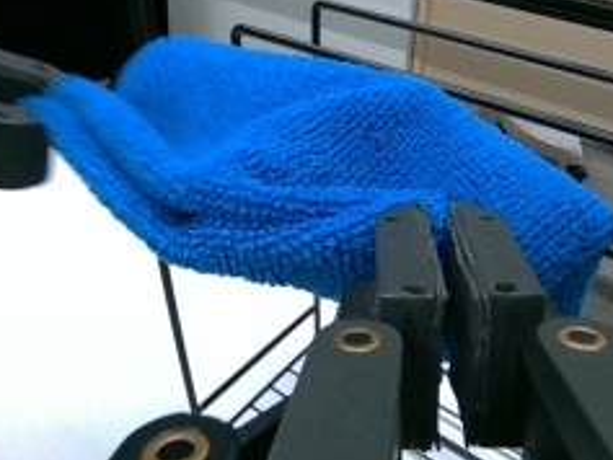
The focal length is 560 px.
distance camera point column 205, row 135 0.170 meters
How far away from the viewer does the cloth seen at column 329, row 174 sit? 0.134 meters
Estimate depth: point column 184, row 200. 0.140 meters
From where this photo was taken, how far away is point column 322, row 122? 0.137 meters
